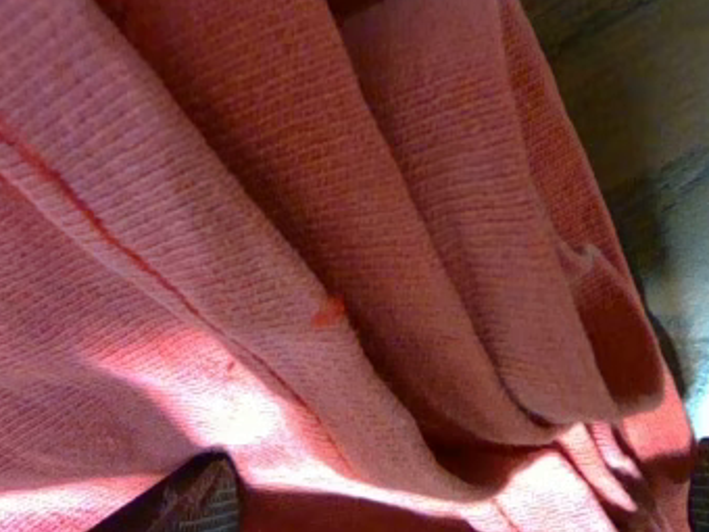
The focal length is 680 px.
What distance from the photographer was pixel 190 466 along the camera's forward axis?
3.53 inches

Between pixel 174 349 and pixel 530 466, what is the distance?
4.8 cm

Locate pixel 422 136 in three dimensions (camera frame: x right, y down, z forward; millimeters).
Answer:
(6, -12, 61)

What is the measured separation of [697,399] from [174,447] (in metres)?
0.072

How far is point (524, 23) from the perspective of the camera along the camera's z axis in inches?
2.29

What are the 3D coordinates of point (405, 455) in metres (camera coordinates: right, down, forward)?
(0.006, 0.023, 0.082)

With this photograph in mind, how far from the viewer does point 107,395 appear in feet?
0.276

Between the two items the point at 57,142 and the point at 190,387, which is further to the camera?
the point at 190,387

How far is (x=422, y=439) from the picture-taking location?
0.082 m

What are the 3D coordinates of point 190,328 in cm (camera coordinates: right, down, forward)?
(-1.7, 0.7, 7.6)

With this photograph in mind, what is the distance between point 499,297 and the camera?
6.8cm

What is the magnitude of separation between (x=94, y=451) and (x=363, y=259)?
0.047m

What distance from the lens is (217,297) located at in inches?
2.68

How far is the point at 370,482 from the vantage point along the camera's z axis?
9.2 centimetres

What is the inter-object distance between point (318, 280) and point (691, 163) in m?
0.041

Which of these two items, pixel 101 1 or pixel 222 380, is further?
pixel 222 380

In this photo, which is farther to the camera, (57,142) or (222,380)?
(222,380)

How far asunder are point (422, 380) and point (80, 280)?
0.037 meters

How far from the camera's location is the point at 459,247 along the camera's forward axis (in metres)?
0.066

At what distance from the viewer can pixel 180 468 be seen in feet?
0.294

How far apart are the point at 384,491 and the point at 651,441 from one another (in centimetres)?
3.8
